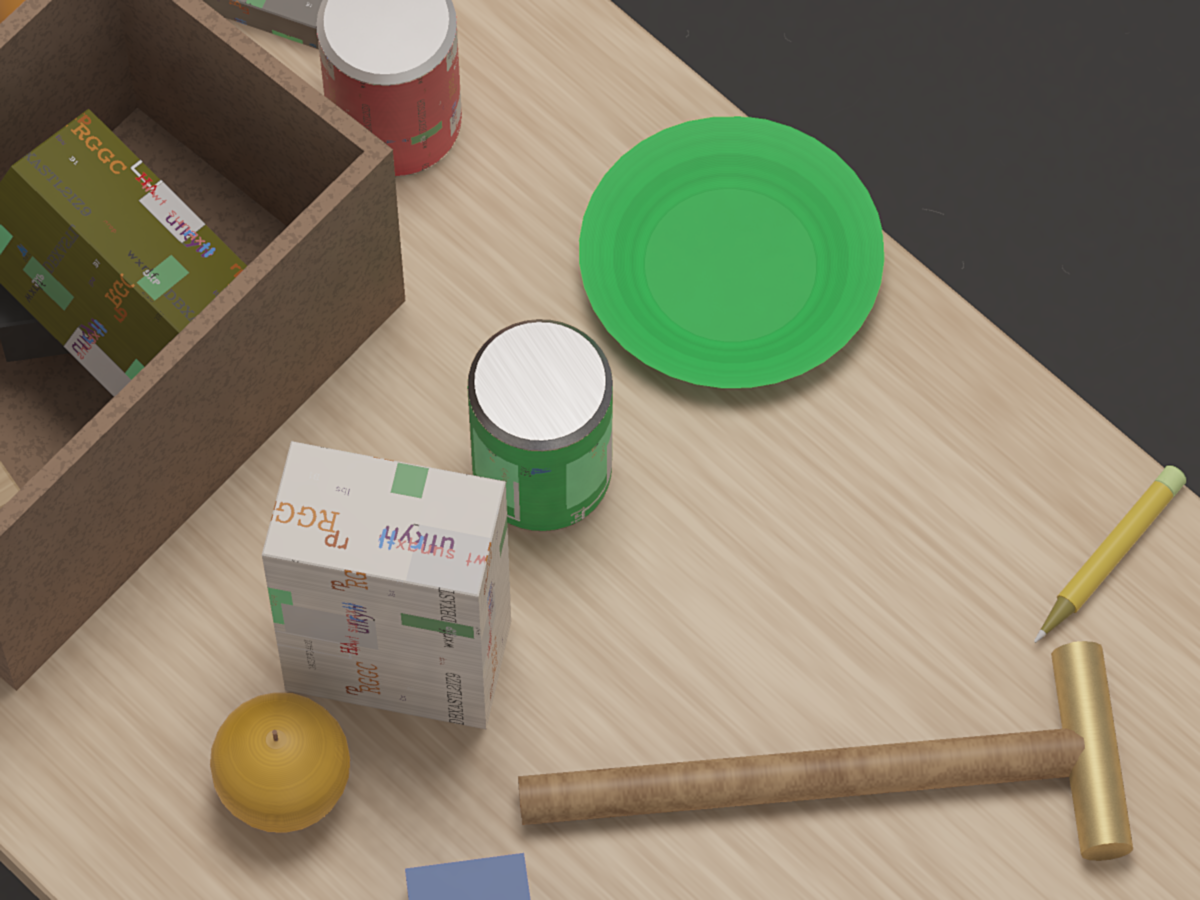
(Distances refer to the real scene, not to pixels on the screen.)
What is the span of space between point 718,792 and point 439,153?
1.318 ft

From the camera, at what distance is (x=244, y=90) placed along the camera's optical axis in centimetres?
224.3

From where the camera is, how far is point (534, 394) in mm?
2194

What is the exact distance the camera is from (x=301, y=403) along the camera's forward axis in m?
2.310

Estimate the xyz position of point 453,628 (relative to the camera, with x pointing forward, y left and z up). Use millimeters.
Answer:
(2118, 72, -87)

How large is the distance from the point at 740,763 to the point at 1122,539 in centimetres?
24.0

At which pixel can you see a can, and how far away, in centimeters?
(395, 73), 227.1 centimeters

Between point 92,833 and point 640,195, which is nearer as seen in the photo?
point 92,833

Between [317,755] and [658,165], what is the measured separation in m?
0.401

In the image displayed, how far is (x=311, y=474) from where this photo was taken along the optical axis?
210.0cm

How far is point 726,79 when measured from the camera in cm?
335.4

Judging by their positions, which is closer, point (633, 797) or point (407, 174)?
point (633, 797)

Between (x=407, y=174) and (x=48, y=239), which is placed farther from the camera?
(x=407, y=174)

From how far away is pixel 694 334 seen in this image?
232.6 cm

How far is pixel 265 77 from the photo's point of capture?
220.7 centimetres

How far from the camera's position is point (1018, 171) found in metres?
3.321

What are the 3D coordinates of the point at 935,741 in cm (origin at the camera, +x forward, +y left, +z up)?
(221.1, -17.1, -14.9)

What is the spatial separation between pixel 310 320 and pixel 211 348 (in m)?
0.096

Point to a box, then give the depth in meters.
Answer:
[389,584], 2.083 meters
